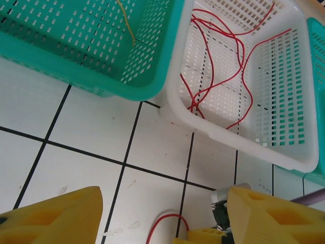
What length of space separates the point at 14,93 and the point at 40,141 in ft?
0.211

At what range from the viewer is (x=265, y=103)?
1.281ft

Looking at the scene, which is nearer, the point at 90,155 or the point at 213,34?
the point at 90,155

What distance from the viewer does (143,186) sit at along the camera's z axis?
274 mm

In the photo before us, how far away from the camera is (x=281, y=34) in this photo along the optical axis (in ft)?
1.383

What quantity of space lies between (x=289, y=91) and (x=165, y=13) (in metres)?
0.266

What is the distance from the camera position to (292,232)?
0.058 meters

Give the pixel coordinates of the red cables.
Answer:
(218,66)

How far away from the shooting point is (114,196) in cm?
25.4

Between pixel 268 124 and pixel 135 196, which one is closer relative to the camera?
pixel 135 196

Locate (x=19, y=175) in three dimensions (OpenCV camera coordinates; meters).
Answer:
(-0.153, 0.057, 0.216)

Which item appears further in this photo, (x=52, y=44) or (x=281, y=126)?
(x=281, y=126)

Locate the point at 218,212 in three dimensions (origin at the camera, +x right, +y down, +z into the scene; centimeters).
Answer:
(5.5, 8.7, 19.3)

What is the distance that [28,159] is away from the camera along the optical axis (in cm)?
22.3

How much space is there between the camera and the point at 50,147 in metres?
0.235

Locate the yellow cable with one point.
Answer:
[126,22]

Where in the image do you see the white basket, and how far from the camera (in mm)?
(239, 145), 233 mm

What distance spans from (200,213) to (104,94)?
0.732ft

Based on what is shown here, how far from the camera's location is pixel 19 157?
8.65 inches

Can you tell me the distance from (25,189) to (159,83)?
0.183 m
